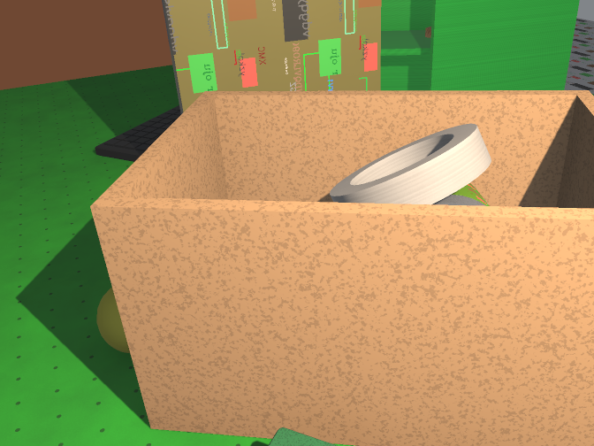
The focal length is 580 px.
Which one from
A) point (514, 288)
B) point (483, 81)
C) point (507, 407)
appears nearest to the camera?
point (514, 288)

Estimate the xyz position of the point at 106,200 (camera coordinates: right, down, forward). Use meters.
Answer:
(-0.102, -0.012, 0.313)

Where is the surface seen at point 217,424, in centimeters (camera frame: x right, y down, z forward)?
(-5.2, 13.2, 37.9)

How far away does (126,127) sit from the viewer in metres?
0.92

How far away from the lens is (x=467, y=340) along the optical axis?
311 mm

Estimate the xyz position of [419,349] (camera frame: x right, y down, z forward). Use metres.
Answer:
(0.068, 0.070, 0.320)

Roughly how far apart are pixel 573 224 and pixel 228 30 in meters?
0.37

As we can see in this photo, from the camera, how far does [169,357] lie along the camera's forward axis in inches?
13.99

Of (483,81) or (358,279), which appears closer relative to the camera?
(358,279)

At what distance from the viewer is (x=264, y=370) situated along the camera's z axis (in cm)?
34.7

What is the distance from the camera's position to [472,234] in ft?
0.91

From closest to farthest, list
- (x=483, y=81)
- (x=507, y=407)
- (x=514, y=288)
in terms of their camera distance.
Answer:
(x=514, y=288)
(x=507, y=407)
(x=483, y=81)

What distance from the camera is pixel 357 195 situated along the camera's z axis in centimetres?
35.3

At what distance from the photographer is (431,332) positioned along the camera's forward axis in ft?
1.02

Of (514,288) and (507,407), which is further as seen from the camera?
(507,407)

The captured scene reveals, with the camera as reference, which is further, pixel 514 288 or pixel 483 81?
pixel 483 81

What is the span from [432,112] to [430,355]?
20.4 cm

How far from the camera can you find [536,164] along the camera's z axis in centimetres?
45.0

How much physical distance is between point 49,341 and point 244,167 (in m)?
0.21

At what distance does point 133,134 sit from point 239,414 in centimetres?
57.2

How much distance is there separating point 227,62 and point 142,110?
1.610 ft

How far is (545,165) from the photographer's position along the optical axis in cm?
44.9

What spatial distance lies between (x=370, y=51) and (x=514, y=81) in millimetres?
1005
